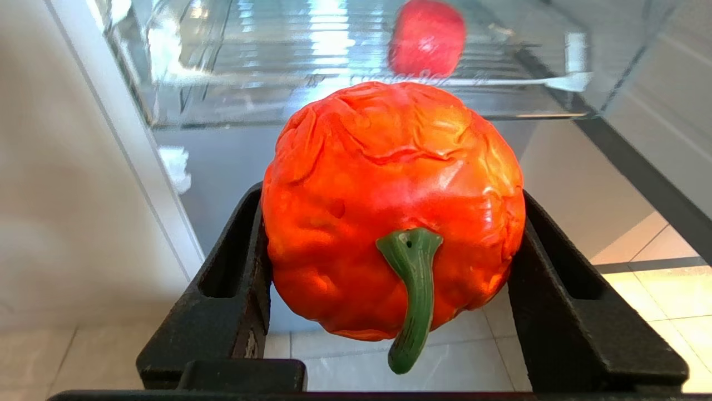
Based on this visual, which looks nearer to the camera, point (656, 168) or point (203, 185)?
point (656, 168)

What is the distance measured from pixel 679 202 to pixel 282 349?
3.138 ft

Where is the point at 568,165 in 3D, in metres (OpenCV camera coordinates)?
(0.464, -0.077, 0.771)

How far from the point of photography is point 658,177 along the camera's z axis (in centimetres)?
31.8

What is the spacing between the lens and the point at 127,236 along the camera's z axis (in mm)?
777

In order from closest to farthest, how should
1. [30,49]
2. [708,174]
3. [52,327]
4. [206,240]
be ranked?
1. [708,174]
2. [30,49]
3. [206,240]
4. [52,327]

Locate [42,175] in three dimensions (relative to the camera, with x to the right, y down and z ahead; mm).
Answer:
(-552, -45, 636)

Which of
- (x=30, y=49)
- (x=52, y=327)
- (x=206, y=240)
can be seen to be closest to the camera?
(x=30, y=49)

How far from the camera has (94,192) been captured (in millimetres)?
681

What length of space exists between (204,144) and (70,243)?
48.4cm

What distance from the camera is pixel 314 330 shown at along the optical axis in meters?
1.048

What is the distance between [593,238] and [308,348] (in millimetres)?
868

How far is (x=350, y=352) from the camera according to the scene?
1009 millimetres

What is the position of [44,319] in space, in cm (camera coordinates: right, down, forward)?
(-84.6, 32.5, 98.2)

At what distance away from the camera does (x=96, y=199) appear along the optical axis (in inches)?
27.17

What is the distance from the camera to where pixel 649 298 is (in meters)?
1.140

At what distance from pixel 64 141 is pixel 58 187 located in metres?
0.120

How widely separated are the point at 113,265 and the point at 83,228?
0.140 meters

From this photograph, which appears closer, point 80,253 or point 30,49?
point 30,49

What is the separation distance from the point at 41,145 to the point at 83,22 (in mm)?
248

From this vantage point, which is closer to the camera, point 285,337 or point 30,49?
point 30,49

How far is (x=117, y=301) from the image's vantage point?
95.9 cm

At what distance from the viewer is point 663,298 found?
3.742ft
